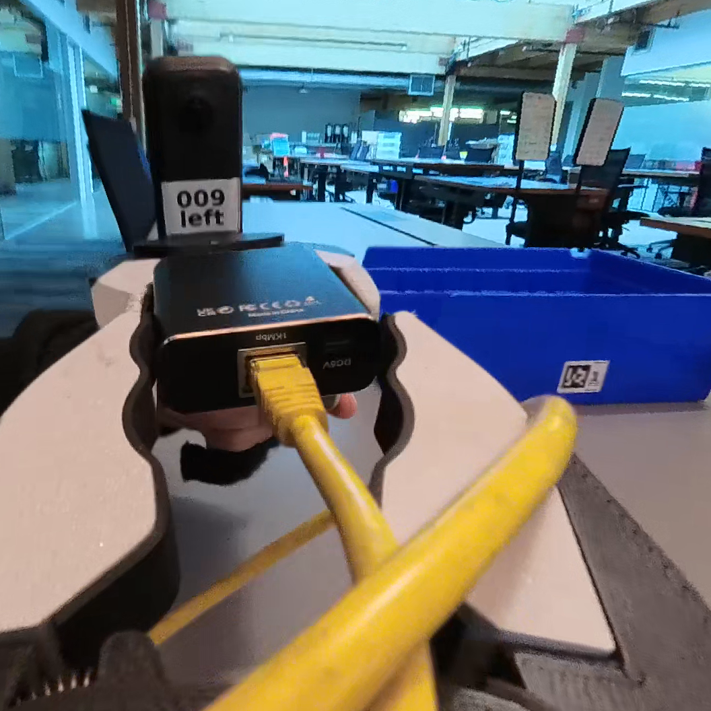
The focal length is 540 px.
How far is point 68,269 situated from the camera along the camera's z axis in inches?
149.54

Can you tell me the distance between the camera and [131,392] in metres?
0.093

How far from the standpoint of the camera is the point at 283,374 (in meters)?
0.115

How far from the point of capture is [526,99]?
112.95 inches

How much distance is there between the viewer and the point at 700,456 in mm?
452

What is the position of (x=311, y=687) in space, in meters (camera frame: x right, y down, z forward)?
(-0.005, 0.031, 0.050)

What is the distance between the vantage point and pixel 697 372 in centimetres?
53.4

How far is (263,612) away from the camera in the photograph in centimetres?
24.8

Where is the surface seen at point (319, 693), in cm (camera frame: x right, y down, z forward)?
(-0.4, 3.1, 5.0)

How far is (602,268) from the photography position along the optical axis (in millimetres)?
681

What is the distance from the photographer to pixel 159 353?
115 millimetres
